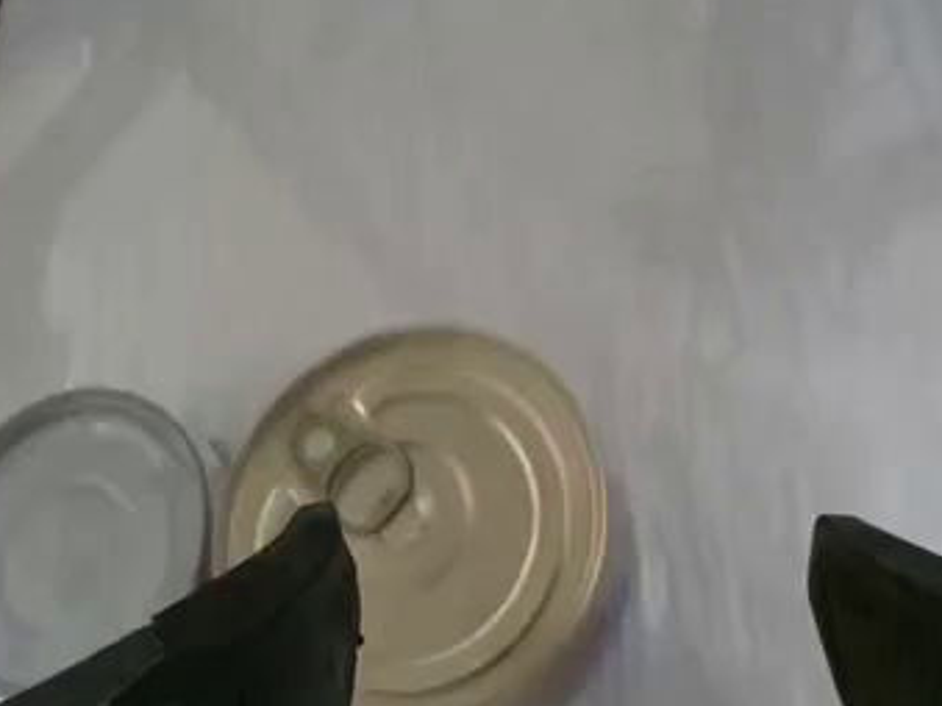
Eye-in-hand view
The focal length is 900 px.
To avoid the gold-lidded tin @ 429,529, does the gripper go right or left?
right

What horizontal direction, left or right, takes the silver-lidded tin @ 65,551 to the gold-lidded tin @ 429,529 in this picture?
right

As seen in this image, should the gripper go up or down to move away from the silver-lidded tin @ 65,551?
up

